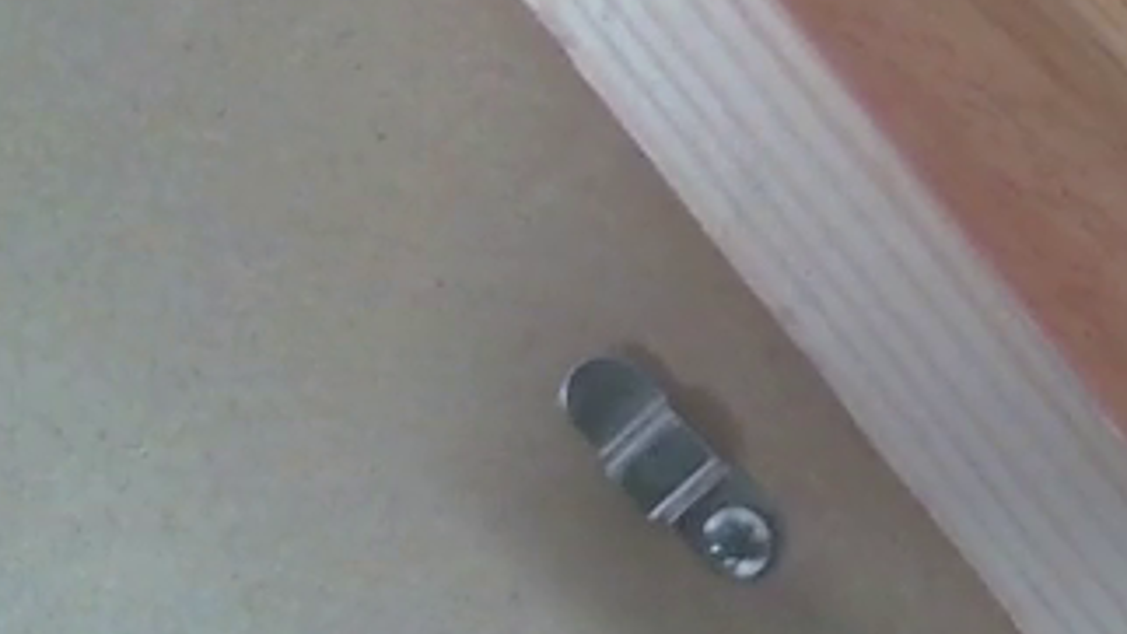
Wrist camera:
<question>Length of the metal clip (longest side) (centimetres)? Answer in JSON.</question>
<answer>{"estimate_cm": 2.5}</answer>
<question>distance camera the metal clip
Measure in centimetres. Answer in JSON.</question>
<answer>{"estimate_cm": 12.4}</answer>
